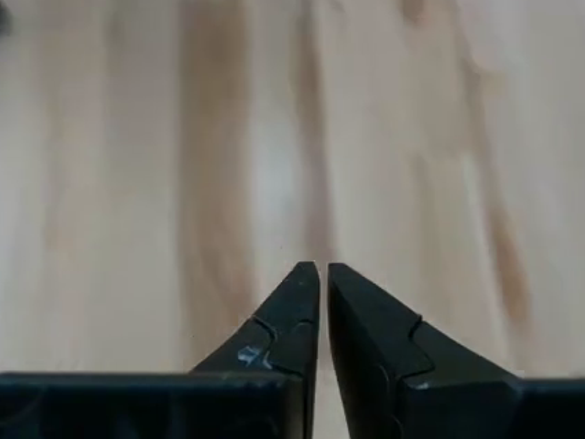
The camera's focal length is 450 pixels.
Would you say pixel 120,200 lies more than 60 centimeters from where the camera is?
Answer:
no
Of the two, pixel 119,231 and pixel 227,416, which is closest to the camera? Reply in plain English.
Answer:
From the camera's viewpoint, the closer of pixel 119,231 and pixel 227,416 is pixel 227,416.
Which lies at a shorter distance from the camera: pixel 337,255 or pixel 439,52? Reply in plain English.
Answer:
Of the two, pixel 337,255 and pixel 439,52, the one nearest the camera is pixel 337,255.
